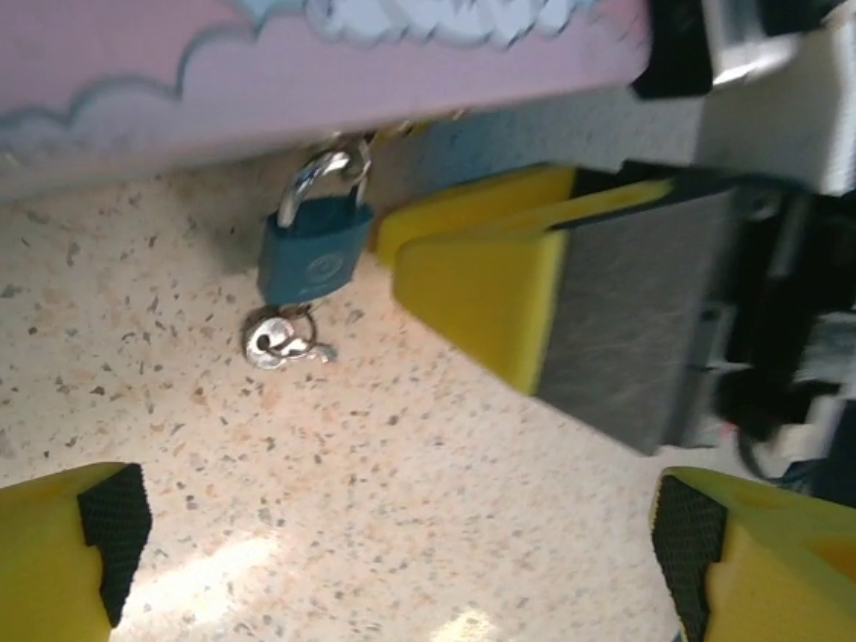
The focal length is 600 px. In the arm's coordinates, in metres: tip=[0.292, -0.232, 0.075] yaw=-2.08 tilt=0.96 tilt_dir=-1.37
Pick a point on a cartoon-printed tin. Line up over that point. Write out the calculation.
Cartoon-printed tin: pixel (265, 51)
Spot straight below the gripper: (188, 441)
Gap right in the picture ≈ -0.032 m, after correcting for the viewing angle (in raw pixels, the point is right of the landing spot)
Gap up in the picture ≈ 0.059 m
Picture right, in the arm's axes = (cos(yaw), sin(yaw)) = (cos(-2.08), sin(-2.08)) = (-0.487, -0.873)
Picture up, in the arm's axes = (-sin(yaw), cos(yaw)) = (0.873, -0.487)
Move = gap right × picture right + gap up × picture up = -0.032 × (-0.487, -0.873) + 0.059 × (0.873, -0.487) = (0.067, -0.001) m
New position = tip + move = (0.292, -0.232) + (0.067, -0.001) = (0.359, -0.233) m
Distance to move = √(0.067² + (-0.001)²) = 0.067 m
Lined up to begin with (within 0.02 m)? 0.067 ≥ 0.02, so no
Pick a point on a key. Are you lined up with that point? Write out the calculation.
Key: pixel (279, 339)
Spot straight below the gripper: (188, 441)
Gap right in the picture ≈ 0.024 m
Gap up in the picture ≈ 0.024 m
Picture right, in the arm's axes = (cos(yaw), sin(yaw)) = (cos(-2.08), sin(-2.08)) = (-0.487, -0.873)
Picture up, in the arm's axes = (-sin(yaw), cos(yaw)) = (0.873, -0.487)
Move = gap right × picture right + gap up × picture up = 0.024 × (-0.487, -0.873) + 0.024 × (0.873, -0.487) = (0.009, -0.033) m
New position = tip + move = (0.292, -0.232) + (0.009, -0.033) = (0.301, -0.265) m
Distance to move = √(0.009² + (-0.033)²) = 0.034 m
Lined up (within 0.02 m)? 0.034 ≥ 0.02, so no
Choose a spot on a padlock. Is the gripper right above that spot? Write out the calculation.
Padlock: pixel (313, 256)
Spot straight below the gripper: (188, 441)
Gap right in the picture ≈ 0.016 m
Gap up in the picture ≈ 0.043 m
Picture right, in the arm's axes = (cos(yaw), sin(yaw)) = (cos(-2.08), sin(-2.08)) = (-0.487, -0.873)
Picture up, in the arm's axes = (-sin(yaw), cos(yaw)) = (0.873, -0.487)
Move = gap right × picture right + gap up × picture up = 0.016 × (-0.487, -0.873) + 0.043 × (0.873, -0.487) = (0.030, -0.035) m
New position = tip + move = (0.292, -0.232) + (0.030, -0.035) = (0.322, -0.267) m
Distance to move = √(0.030² + (-0.035)²) = 0.046 m
Lined up (within 0.02 m)? 0.046 ≥ 0.02, so no
